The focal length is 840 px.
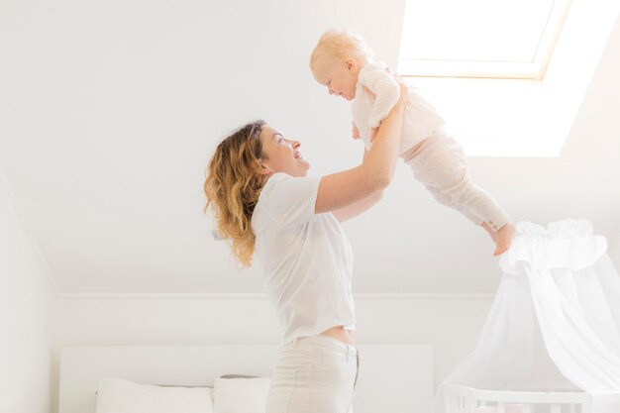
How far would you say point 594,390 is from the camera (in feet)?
9.61

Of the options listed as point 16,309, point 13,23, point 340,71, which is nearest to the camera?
point 340,71

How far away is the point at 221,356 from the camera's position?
378cm

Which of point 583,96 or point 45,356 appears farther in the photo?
point 45,356

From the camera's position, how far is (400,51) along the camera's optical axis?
323cm

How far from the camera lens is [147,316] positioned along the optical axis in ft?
12.7

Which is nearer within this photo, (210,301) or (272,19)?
(272,19)

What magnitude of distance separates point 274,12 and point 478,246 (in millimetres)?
1592

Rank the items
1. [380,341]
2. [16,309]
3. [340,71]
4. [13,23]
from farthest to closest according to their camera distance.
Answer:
[380,341] > [16,309] > [13,23] > [340,71]

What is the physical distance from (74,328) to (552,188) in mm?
2192

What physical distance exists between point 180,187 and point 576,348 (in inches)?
64.5

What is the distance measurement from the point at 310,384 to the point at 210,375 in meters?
2.20

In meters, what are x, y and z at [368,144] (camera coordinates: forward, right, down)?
(1.97, 0.14, -0.15)

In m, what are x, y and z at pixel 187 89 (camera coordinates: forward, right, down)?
(2.94, -0.43, -0.41)

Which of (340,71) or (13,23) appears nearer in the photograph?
(340,71)

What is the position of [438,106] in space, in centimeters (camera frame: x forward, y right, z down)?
(324, 50, -39)

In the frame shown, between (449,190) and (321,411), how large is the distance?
63cm

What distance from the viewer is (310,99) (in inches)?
118

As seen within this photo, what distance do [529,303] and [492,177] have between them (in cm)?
55

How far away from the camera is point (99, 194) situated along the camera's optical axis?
132 inches

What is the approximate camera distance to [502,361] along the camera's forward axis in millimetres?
3471

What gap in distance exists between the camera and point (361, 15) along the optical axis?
2.75m

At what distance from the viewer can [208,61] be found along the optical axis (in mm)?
2859
